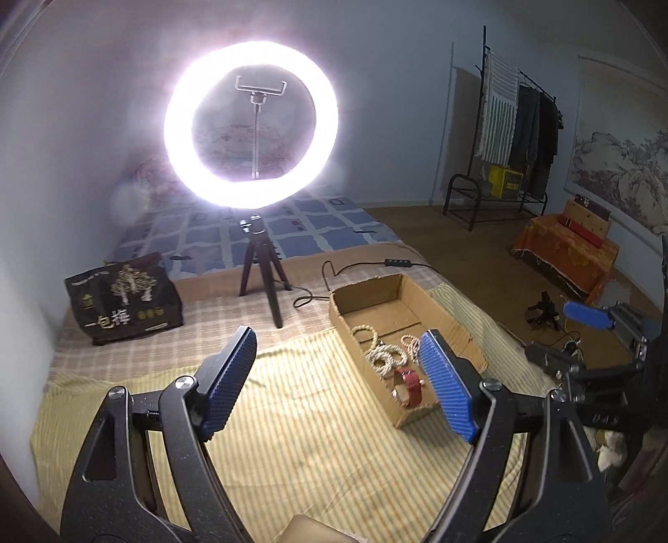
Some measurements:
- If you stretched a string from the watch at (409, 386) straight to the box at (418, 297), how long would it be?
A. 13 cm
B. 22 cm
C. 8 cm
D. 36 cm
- B
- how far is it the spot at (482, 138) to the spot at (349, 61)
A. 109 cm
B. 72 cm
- A
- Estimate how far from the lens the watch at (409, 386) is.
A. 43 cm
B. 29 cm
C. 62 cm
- B
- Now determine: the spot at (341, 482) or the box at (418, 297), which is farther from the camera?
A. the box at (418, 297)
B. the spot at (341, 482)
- A
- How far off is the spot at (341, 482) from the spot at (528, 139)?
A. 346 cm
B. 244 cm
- B
